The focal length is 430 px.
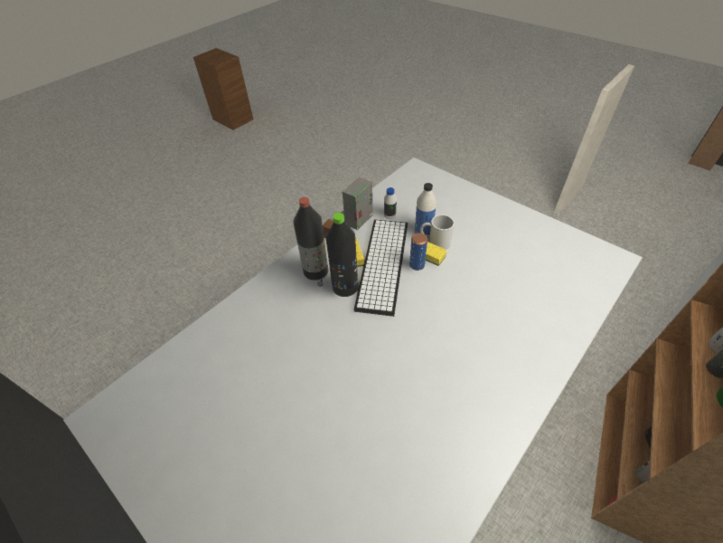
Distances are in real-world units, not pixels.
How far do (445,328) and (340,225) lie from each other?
17.77 inches

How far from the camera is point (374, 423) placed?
1117 millimetres

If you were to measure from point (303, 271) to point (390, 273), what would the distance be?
11.93 inches

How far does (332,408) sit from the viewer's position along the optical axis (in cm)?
114.9

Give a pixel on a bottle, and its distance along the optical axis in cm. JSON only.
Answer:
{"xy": [389, 204], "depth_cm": 159.2}

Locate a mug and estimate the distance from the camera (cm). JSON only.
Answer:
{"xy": [440, 235], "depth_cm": 147.4}

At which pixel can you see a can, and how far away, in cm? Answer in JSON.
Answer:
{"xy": [417, 252], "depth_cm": 139.5}

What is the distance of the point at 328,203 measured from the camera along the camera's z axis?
113.20 inches

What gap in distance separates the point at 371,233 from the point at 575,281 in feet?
2.341

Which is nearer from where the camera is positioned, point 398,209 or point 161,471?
point 161,471

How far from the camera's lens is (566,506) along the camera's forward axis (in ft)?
5.329

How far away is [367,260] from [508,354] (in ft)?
1.817

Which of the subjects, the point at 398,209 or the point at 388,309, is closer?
the point at 388,309

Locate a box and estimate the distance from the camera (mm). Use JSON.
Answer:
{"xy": [358, 203], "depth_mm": 1529}

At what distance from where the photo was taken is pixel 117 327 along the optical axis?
225.2 centimetres

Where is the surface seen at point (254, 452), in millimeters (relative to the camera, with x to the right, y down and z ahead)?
(-272, 457, 1080)

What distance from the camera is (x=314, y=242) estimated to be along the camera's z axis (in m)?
1.325

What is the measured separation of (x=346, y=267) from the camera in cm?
129.7

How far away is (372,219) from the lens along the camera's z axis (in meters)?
1.652

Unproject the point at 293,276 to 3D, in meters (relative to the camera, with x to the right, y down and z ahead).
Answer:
(-0.236, 0.017, 1.470)

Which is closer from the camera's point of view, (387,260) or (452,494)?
(452,494)
